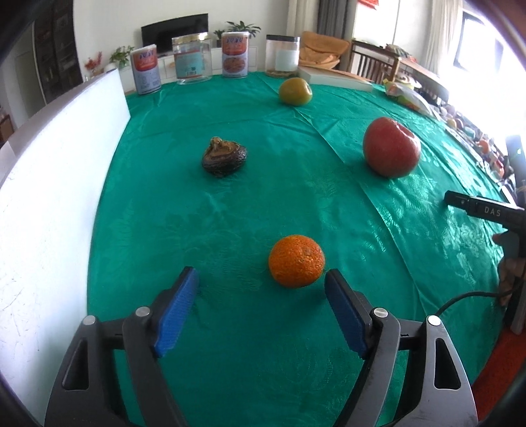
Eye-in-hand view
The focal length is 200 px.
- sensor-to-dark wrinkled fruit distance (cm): 16
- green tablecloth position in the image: x=230, y=213
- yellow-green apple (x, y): x=295, y=91
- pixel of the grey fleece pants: not found
